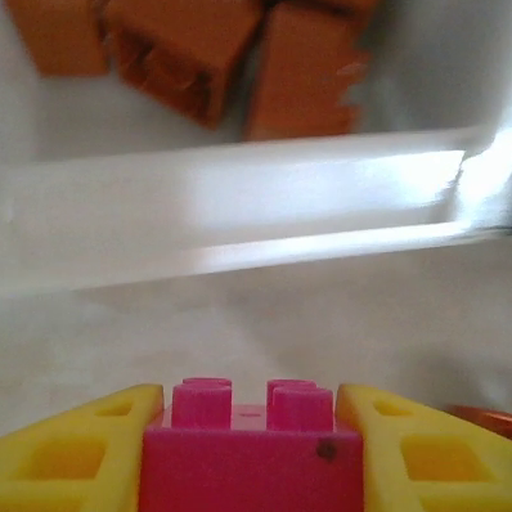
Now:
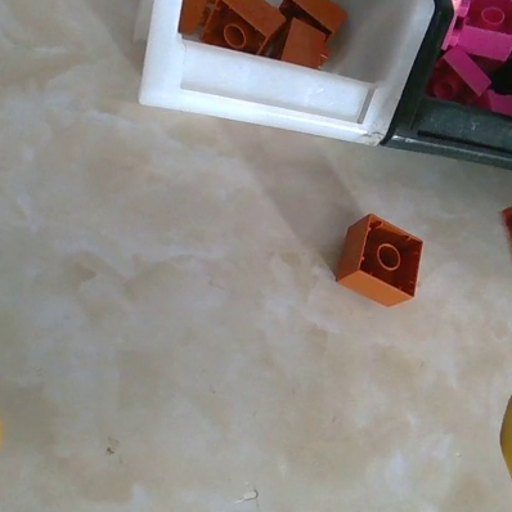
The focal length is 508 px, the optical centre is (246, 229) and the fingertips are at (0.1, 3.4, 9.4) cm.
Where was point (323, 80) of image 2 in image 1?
[356, 155]
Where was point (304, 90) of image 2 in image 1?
[316, 188]
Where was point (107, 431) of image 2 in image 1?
out of view
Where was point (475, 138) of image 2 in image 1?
out of view
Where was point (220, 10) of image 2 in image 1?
[127, 36]
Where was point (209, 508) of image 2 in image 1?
out of view
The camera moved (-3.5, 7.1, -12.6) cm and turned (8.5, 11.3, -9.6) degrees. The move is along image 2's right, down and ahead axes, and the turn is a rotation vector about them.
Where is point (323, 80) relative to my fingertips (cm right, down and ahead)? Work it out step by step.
Match in image 1: (356, 155)
Lens distortion: small
Corrected for the turn = (356, 155) rotated by (-8.5, -11.3, 9.6) degrees = (258, 242)
Parallax in y = 242 - 80 = 162 px
Pixels from centre = 242 - 229 = 13 px
Depth = (focal length * move down - pixels from centre * move ahead) / parallax = (508 * 7.1 - 13 * (-12.6)) / 162 = (3606.8 - (-163.8)) / 162 = 3770.6 / 162 = 23.3 cm
Right of the camera = (x - centre x) * depth / focal length = (323 - 246) * 23.3 / 508 = 3.5 cm
Down from the camera = (y - centre y) * depth / focal length = (80 - 229) * 23.3 / 508 = -6.8 cm
Offset = (right, down, depth) - fingertips = (3.5, -6.8, 23.3) - (0.1, 3.4, 9.4) = (3.4, -10.2, 13.9) cm
Between the fingers? no
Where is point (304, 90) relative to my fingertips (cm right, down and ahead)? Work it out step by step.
Match in image 1: (316, 188)
Lens distortion: small
Corrected for the turn = (316, 188) rotated by (-8.5, -11.3, 9.6) degrees = (215, 267)
Parallax in y = 267 - 90 = 177 px
Pixels from centre = 267 - 229 = 38 px
Depth = (focal length * move down - pixels from centre * move ahead) / parallax = (508 * 7.1 - 38 * (-12.6)) / 177 = (3606.8 - (-478.8)) / 177 = 4085.6 / 177 = 23.1 cm
Right of the camera = (x - centre x) * depth / focal length = (304 - 246) * 23.1 / 508 = 2.6 cm
Down from the camera = (y - centre y) * depth / focal length = (90 - 229) * 23.1 / 508 = -6.3 cm
Offset = (right, down, depth) - fingertips = (2.6, -6.3, 23.1) - (0.1, 3.4, 9.4) = (2.5, -9.7, 13.7) cm
Between the fingers? no
